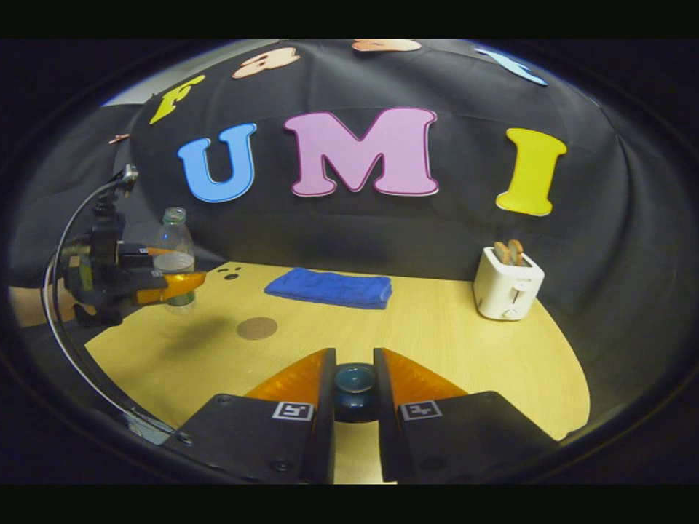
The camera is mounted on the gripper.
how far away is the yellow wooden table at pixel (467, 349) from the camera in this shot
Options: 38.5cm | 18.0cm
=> 38.5cm
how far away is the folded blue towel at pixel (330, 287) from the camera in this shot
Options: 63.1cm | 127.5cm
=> 63.1cm
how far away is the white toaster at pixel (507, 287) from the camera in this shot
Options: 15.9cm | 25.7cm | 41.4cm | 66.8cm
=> 41.4cm
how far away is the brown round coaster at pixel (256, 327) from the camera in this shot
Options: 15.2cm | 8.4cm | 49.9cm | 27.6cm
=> 49.9cm
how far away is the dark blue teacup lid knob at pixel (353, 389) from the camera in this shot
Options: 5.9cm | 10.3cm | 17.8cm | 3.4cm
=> 10.3cm
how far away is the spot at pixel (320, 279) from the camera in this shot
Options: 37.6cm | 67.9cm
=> 67.9cm
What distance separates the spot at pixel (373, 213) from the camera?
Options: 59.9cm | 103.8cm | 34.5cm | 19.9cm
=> 59.9cm
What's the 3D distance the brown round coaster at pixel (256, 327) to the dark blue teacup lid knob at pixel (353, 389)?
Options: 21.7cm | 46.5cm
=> 46.5cm
